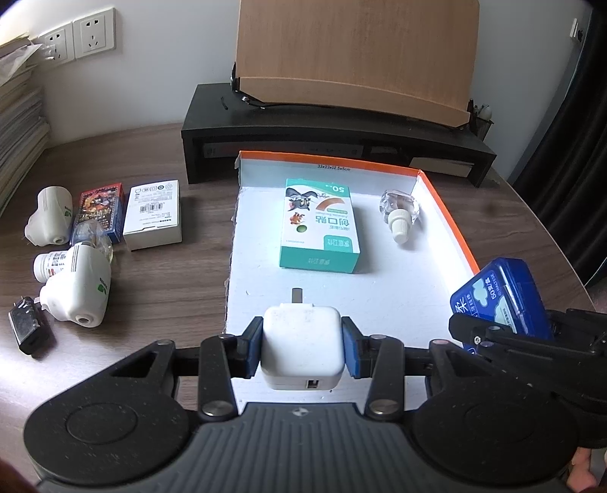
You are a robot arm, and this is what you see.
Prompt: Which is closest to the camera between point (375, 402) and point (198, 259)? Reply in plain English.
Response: Between point (375, 402) and point (198, 259), the one that comes first in depth is point (375, 402).

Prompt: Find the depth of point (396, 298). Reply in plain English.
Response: The depth of point (396, 298) is 255 mm.

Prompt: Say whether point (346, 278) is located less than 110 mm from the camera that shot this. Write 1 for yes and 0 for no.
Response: 0

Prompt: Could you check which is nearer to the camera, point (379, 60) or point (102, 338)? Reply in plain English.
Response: Looking at point (379, 60) and point (102, 338), the camera sits closer to point (102, 338).

